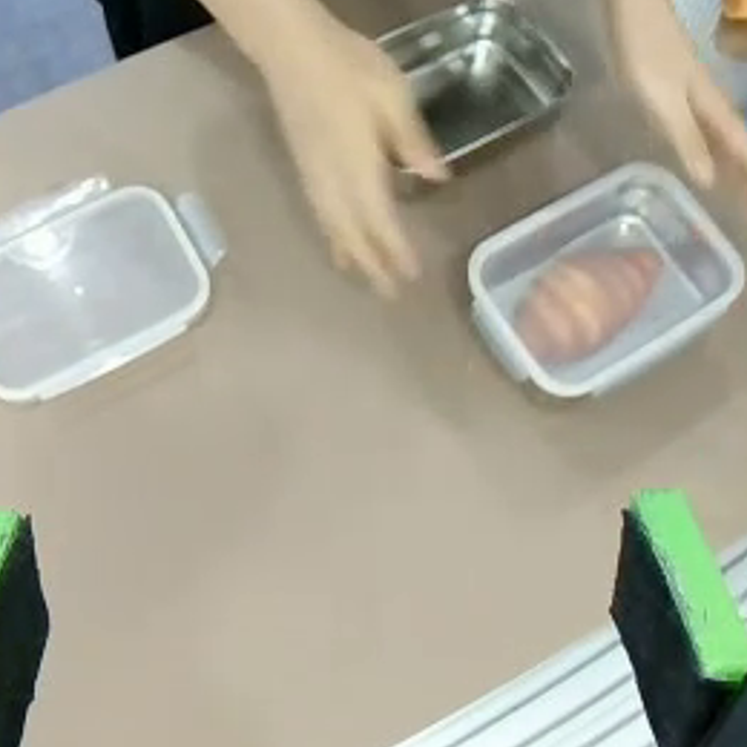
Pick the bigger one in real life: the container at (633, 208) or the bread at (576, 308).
the container
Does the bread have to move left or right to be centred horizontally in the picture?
left
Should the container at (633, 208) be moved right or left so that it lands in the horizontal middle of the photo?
left
